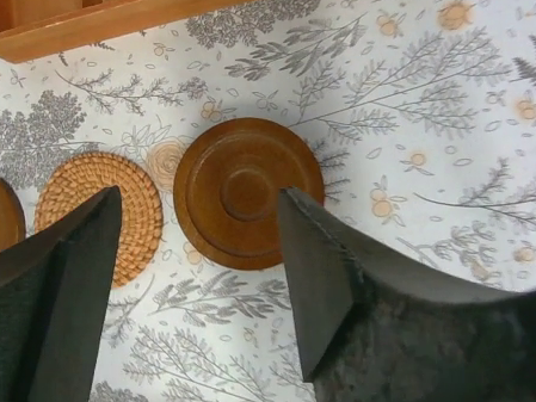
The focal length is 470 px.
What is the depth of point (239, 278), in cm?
34.0
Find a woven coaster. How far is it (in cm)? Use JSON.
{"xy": [86, 173], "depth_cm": 37.0}
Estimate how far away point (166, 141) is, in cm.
36.6
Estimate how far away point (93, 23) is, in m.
0.35
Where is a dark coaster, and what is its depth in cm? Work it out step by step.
Pixel: (233, 173)
Edge pixels: (202, 252), (286, 129)
Size in pixels = √((286 - 202)² + (252 - 129)²) = 149 px
Real size ≈ 10.7 cm
Distance = focal length × real size / size in pixels = 470 × 10.7 / 149 = 33.8 cm
